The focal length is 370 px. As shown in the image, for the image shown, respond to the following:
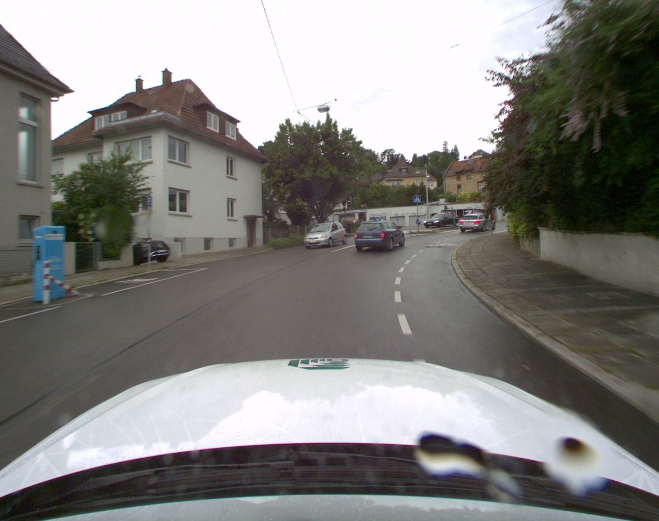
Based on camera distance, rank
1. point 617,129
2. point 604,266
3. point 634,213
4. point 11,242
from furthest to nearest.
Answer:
point 11,242 → point 604,266 → point 634,213 → point 617,129

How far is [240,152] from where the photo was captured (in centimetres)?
2687

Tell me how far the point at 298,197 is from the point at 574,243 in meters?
26.7

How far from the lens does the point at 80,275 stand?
13219 millimetres

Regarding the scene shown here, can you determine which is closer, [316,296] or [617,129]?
[617,129]

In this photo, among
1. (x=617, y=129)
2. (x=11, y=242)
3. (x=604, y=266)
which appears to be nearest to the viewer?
(x=617, y=129)

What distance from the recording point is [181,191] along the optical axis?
21303 mm

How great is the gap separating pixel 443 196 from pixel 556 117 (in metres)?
69.2

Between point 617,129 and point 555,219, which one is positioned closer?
point 617,129

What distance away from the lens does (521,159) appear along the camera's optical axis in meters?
7.00

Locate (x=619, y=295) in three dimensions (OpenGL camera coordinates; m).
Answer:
(4.84, -0.54, -6.49)

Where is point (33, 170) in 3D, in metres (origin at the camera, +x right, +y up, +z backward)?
(-11.22, 3.38, -13.15)

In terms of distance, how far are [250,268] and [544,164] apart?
9.14m

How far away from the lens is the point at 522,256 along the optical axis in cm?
1185

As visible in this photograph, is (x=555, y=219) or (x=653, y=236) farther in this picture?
(x=555, y=219)

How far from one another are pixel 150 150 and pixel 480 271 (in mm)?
19190

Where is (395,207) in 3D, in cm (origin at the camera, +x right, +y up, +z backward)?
(1055, 864, -5915)

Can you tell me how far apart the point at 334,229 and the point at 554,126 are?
17222 millimetres

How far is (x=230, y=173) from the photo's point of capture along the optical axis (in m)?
26.0

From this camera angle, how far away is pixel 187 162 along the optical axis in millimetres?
21746

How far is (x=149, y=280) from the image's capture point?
37.5 ft

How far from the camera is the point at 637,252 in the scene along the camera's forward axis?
653 centimetres

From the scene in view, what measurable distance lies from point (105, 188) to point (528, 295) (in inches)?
654
